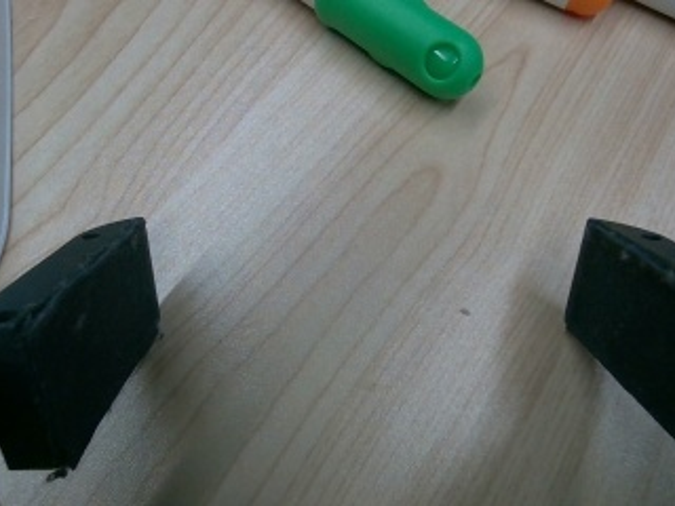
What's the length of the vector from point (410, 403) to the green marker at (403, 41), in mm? 85mm.
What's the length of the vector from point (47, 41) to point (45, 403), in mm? 117mm.
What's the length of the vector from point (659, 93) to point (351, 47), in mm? 84mm.
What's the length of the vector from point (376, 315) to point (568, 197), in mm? 55mm.
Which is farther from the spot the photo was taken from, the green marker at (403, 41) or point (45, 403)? The green marker at (403, 41).
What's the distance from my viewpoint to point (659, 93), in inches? 4.9in.
